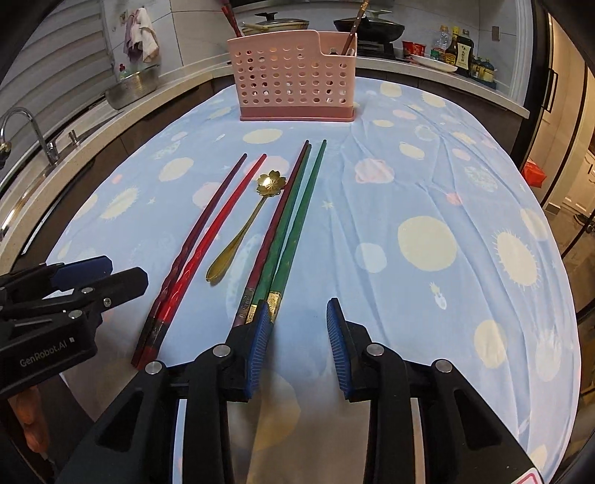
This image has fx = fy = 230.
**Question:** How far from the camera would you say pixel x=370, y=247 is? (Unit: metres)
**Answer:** About 0.159 metres.

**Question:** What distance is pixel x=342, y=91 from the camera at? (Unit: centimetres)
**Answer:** It's roughly 27.0 centimetres from the lens.

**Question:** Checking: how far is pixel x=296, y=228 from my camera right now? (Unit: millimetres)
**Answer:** 173 millimetres, roughly.

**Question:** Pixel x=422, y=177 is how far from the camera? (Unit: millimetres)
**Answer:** Approximately 207 millimetres.

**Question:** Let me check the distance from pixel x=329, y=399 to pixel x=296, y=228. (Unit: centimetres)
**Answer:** roughly 12.0 centimetres

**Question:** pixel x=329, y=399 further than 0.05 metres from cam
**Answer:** Yes

